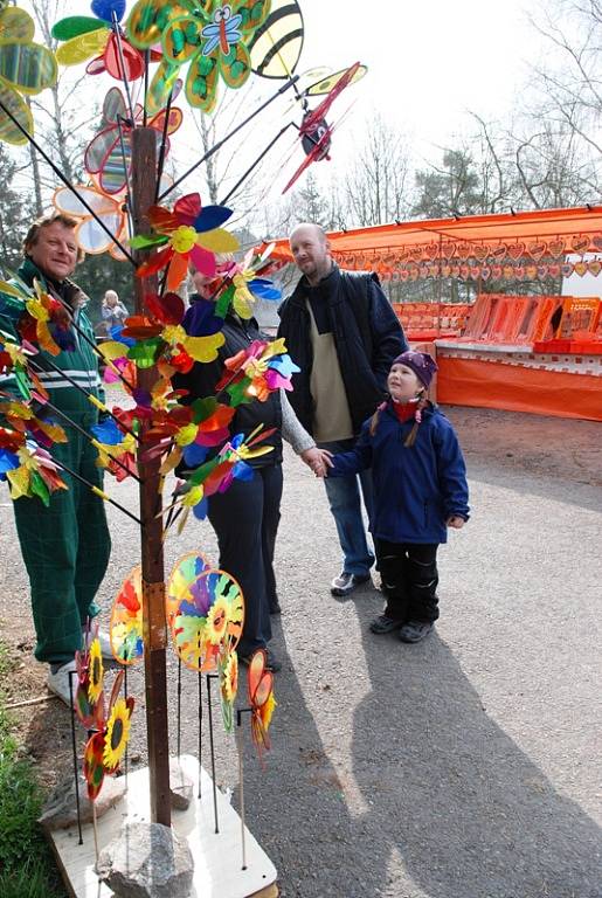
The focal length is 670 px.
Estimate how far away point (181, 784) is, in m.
1.873
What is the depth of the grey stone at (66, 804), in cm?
185.6
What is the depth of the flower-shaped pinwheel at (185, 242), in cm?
125.5
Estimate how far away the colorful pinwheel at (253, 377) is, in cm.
153.4
